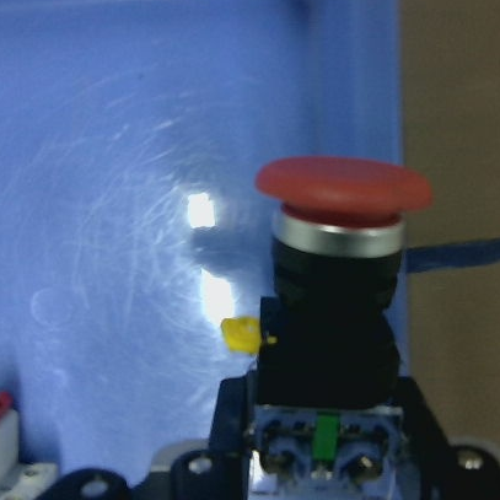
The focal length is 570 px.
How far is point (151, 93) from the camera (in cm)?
21.3
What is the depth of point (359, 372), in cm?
13.3
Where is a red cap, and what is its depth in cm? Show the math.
Location: (324, 189)
Edges: (255, 184), (432, 198)
Apparent span = √((432 − 255)² + (198 − 184)²) = 178 px
Actual span ≈ 4.2 cm
Depth = focal length × actual span ÷ apparent span = 570 × 4.2 ÷ 178 = 13.4 cm
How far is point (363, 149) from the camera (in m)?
0.192
